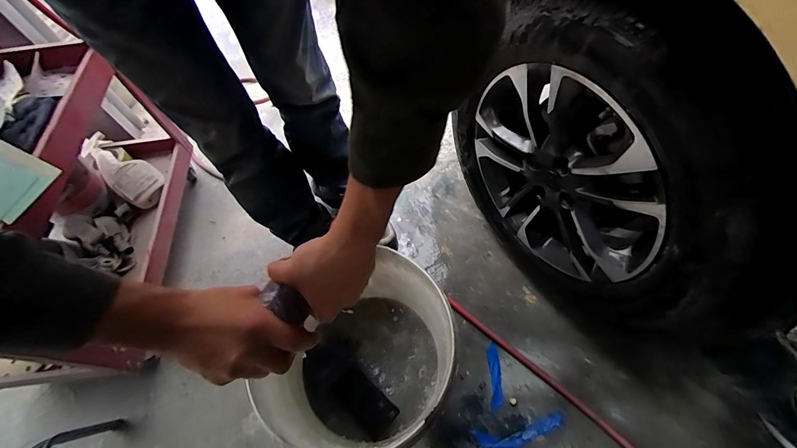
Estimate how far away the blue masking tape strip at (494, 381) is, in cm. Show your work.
Opposite edges: (491, 342), (497, 410)
Physical size: about 15.2 cm
Size in pixels = sqrt((497 - 491)^2 + (410 - 342)^2) = 68 px
Focal length: about 350 px
Depth = focal length * physical size / size in pixels = 350 * 15.2 / 68 = 78.2 cm
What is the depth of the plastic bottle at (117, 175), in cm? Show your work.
Opposite edges: (81, 147), (160, 196)
Physical size: about 24.7 cm
Size in pixels = sqrt((160 - 81)^2 + (196 - 147)^2) = 93 px
Depth = focal length * physical size / size in pixels = 350 * 24.7 / 93 = 93.0 cm
